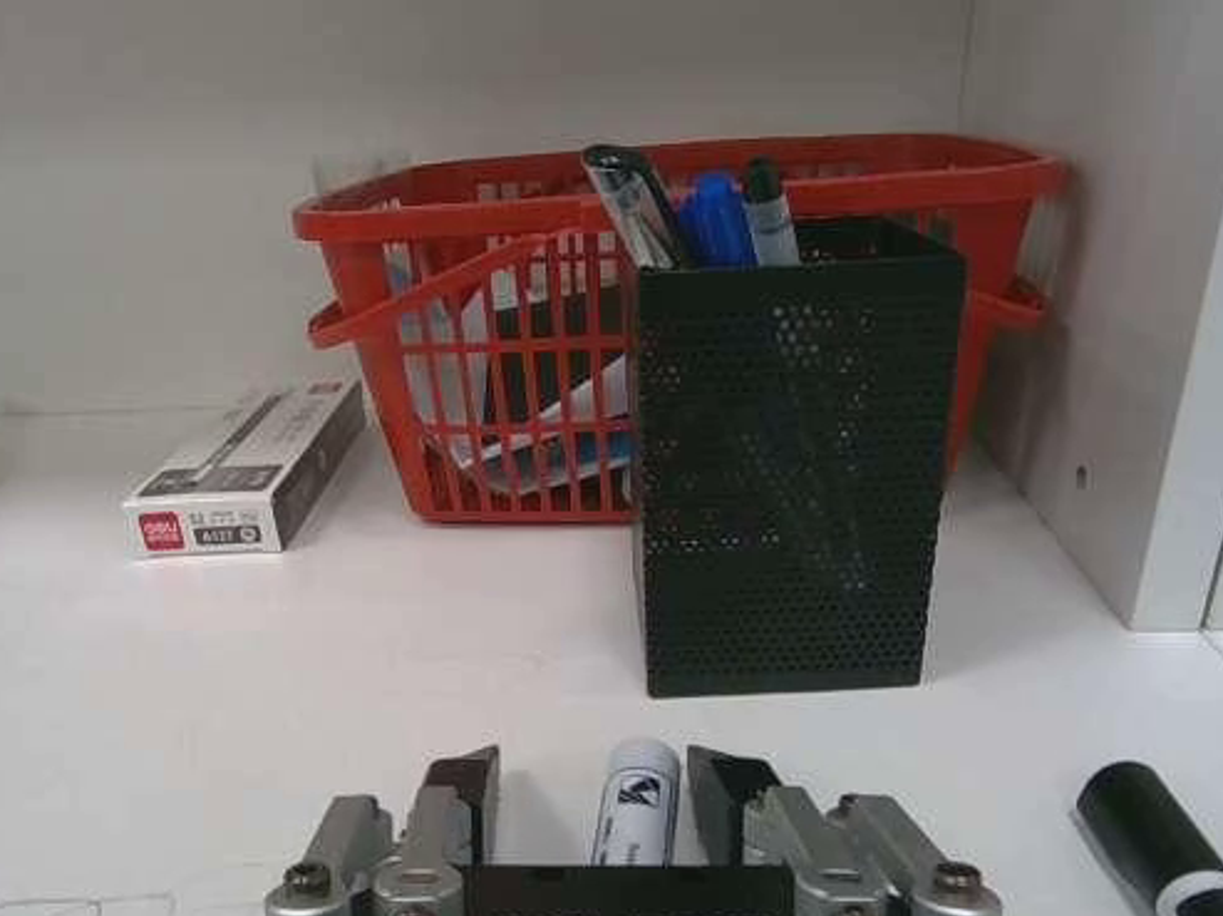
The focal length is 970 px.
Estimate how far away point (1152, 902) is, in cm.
17.6
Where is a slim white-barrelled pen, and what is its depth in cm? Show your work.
Location: (633, 798)
Edge pixels: (601, 800), (678, 808)
Size in the image = sqrt((678 - 601)^2 + (808 - 800)^2) = 77 px
Actual size ≈ 1.6 cm
Depth = focal length * actual size / size in the image = 970 * 1.6 / 77 = 20.2 cm
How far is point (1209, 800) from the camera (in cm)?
20.6
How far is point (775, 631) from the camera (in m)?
0.246
